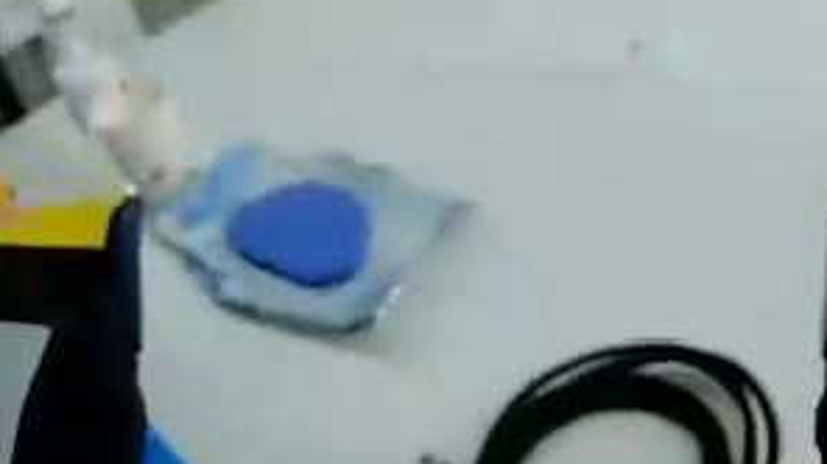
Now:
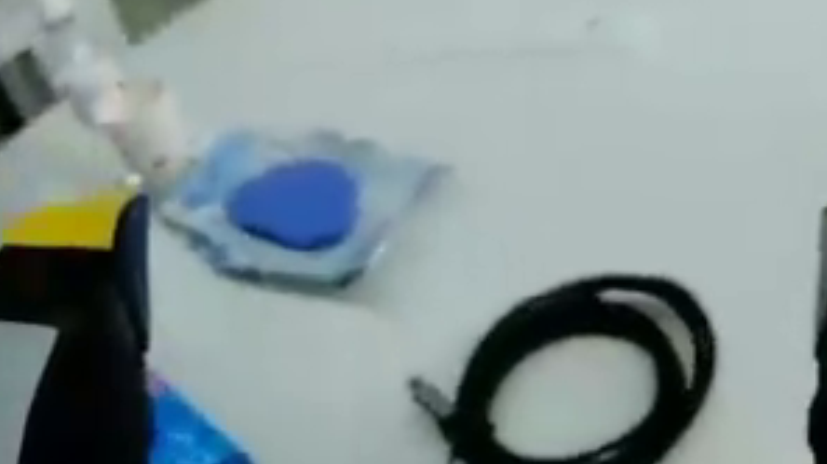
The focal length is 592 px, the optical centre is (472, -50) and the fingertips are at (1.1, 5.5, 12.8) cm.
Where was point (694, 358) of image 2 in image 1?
[747, 447]
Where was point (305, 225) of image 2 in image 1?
[312, 258]
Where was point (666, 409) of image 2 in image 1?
out of view
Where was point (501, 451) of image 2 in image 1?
out of view
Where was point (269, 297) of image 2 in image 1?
[269, 337]
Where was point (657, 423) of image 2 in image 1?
out of view
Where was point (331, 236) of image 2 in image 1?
[340, 273]
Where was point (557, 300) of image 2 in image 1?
[591, 369]
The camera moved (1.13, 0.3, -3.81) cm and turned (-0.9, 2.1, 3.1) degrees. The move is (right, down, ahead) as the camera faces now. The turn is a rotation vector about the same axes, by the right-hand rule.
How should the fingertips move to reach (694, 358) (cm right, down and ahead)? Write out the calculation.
Same point in image 1: (747, 447)
Lens distortion: too large to triangulate
Depth by eye ≈ 18.0 cm
Right of the camera ≈ 8.7 cm
Down from the camera ≈ 16.1 cm
Offset = (right, down, depth) − fingertips = (8.7, 16.1, 18.0) − (1.1, 5.5, 12.8) = (7.6, 10.6, 5.2) cm
Between the fingers? no
